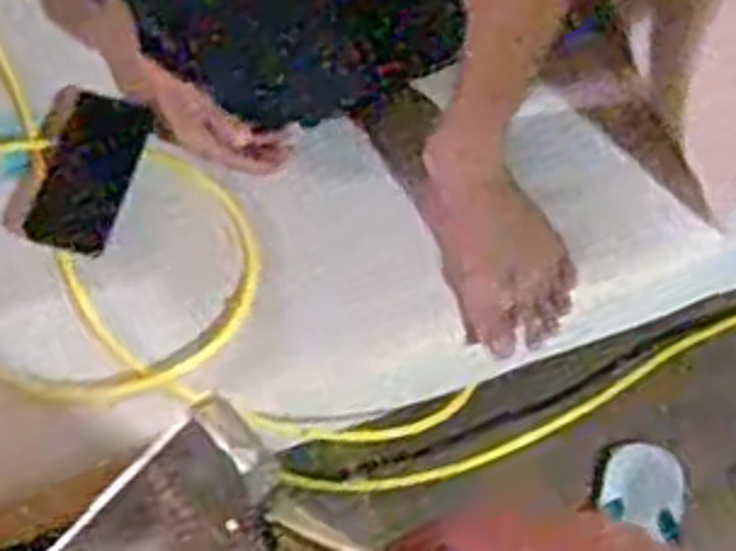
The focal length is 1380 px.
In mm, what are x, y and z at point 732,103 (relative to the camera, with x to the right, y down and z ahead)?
(328, -155, 1236)

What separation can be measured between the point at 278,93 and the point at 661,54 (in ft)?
1.151

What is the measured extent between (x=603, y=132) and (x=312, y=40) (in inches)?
10.97

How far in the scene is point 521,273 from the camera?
1.251m

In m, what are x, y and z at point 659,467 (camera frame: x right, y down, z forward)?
(0.295, 0.194, 1.389)

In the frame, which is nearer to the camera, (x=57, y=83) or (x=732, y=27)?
(x=732, y=27)

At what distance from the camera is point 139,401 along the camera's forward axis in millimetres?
1227

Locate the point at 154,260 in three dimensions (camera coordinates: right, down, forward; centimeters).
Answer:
(-19.6, -1.4, 127.1)

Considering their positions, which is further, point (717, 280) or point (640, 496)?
point (640, 496)

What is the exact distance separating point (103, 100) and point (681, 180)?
554 millimetres

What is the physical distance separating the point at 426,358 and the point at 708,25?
0.388 m

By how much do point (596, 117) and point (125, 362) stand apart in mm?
484

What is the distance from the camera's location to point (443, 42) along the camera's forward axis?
122.5cm

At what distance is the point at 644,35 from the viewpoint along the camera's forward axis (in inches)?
48.79

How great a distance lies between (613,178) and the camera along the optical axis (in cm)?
125.2

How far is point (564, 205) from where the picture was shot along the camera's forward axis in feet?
4.092

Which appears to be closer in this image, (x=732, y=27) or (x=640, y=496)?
(x=732, y=27)

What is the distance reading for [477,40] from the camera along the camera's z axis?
1215 mm

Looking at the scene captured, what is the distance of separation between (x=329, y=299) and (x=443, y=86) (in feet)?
0.721

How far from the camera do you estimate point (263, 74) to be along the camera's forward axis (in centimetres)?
126.8

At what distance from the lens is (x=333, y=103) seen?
4.171ft
